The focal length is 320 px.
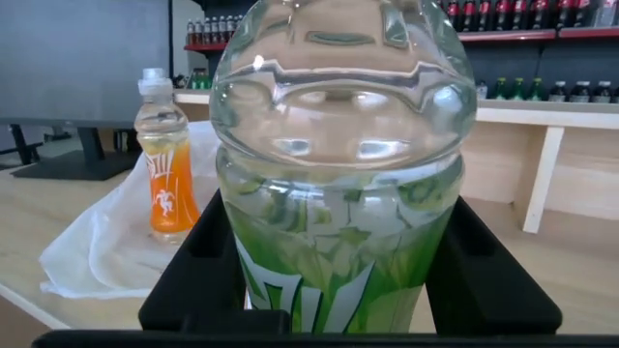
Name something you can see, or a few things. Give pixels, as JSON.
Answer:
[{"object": "green bottle", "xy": [338, 174]}]

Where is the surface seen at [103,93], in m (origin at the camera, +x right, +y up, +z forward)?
(-0.476, 0.178, 0.721)

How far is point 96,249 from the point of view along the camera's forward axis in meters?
0.364

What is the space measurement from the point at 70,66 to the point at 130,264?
22.79 inches

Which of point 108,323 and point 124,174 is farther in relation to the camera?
point 124,174

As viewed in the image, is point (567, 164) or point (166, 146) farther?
point (567, 164)

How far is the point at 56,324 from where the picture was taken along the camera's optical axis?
0.313m

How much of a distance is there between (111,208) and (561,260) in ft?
1.957

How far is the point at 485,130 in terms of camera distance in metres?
0.532

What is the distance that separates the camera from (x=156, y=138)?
1.320 ft

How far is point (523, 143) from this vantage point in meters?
0.519

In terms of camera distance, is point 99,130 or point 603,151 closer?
point 603,151

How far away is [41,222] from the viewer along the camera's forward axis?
51.7cm

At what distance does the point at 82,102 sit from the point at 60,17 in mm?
180

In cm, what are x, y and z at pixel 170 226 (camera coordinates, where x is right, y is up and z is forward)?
(-19.4, -7.7, 43.9)

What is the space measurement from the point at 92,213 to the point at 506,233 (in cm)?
58.5

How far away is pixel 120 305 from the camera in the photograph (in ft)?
1.076

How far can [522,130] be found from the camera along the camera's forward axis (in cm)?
51.4
